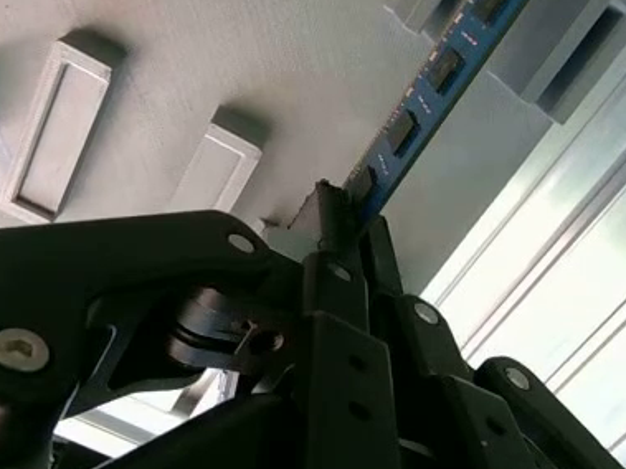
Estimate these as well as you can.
Find the distance between the surface at (x=537, y=124) and the surface at (x=270, y=70).
Answer:
8.1 cm
What's the distance from my viewpoint to the surface at (x=516, y=370)?
Answer:
12.7 cm
Let me check the distance from the surface at (x=516, y=370) to the surface at (x=407, y=227).
Answer:
9.3 cm
What is the distance between the surface at (x=119, y=281) and the surface at (x=203, y=456), measured point to point?
Answer:
3.1 cm
For this image, determine the depth of the surface at (x=119, y=281).
Answer:
9.4 cm
Depth estimate for the surface at (x=537, y=124), please.
Answer:
20.0 cm
